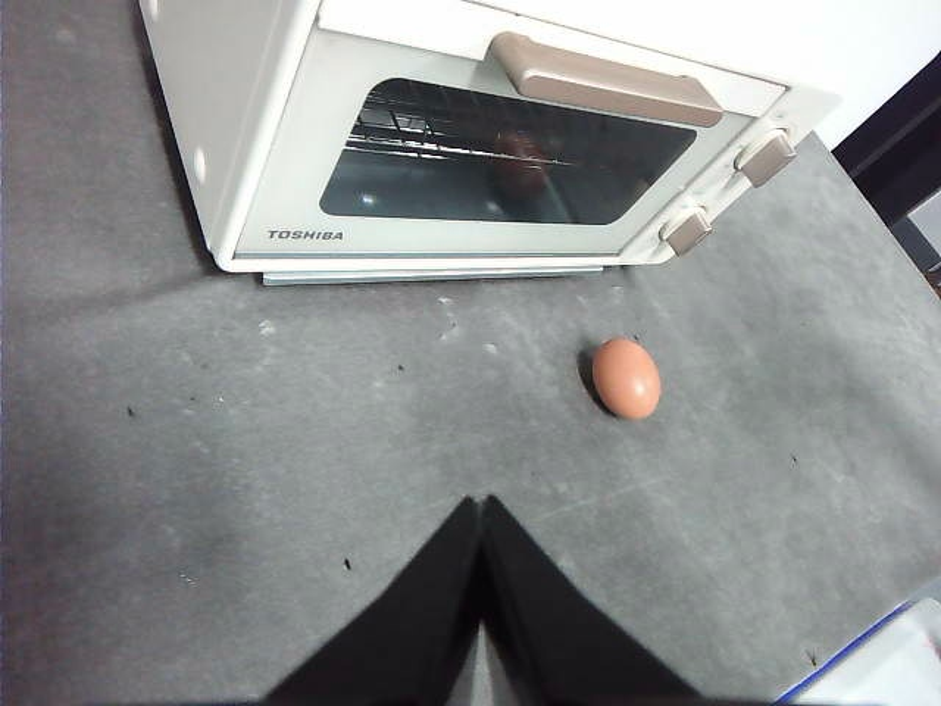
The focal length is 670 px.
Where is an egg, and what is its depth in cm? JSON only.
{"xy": [625, 375], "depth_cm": 46.2}
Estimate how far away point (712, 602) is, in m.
0.427
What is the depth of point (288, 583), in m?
0.308
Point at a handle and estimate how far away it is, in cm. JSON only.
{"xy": [544, 72], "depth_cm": 26.9}
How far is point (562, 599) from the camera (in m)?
0.082
